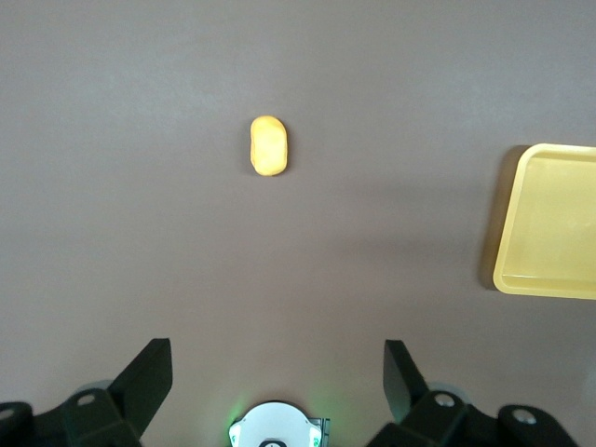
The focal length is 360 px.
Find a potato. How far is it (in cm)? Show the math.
Location: (268, 145)
Opposite edges: (269, 115), (269, 176)
Apparent size = 176 - 115 = 61 px
Physical size ~ 9.3 cm
Depth = focal length * physical size / apparent size = 360 * 9.3 / 61 = 54.9 cm
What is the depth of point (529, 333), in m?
0.677
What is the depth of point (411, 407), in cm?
11.5
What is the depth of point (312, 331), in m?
0.681
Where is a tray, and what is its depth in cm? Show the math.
Location: (549, 224)
Opposite edges: (543, 295), (553, 144)
Apparent size = sqrt((553 - 543)**2 + (295 - 144)**2) = 151 px
Physical size ~ 26.3 cm
Depth = focal length * physical size / apparent size = 360 * 26.3 / 151 = 62.7 cm
